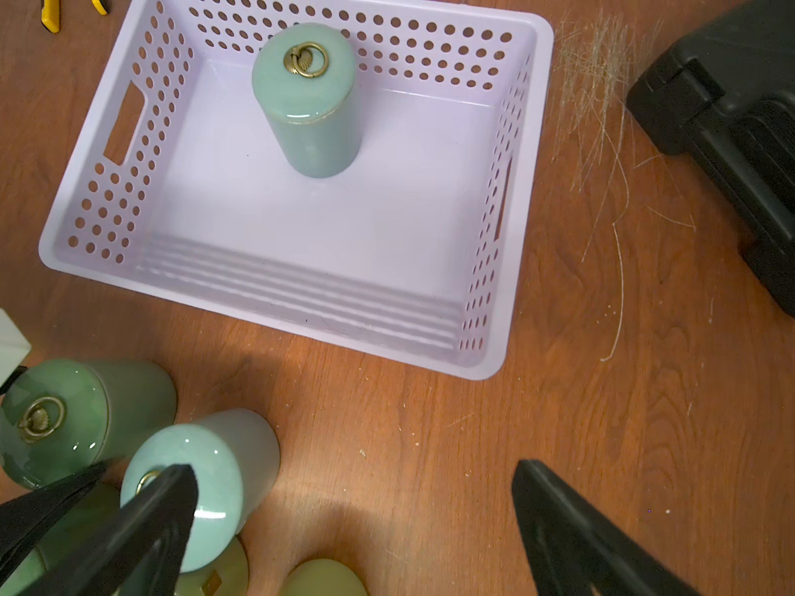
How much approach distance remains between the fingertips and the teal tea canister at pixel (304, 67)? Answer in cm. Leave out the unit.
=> 21.4
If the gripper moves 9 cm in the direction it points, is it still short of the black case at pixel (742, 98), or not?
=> Yes.
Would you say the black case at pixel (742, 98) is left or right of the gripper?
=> right
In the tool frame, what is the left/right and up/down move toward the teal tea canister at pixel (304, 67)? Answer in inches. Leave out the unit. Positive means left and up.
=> [+1.5, +4.5]
